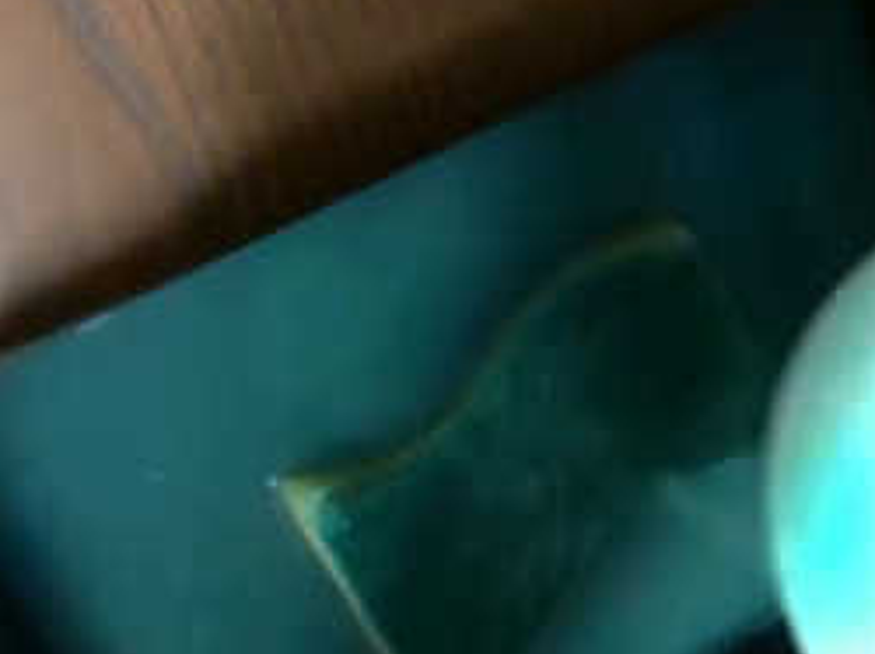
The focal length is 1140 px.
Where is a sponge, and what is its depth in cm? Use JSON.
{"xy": [491, 477], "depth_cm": 29.6}
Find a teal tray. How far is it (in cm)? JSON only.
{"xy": [145, 620], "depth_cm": 27.6}
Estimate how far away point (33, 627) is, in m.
0.267
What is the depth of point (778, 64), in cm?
29.4
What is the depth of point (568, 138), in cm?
28.0
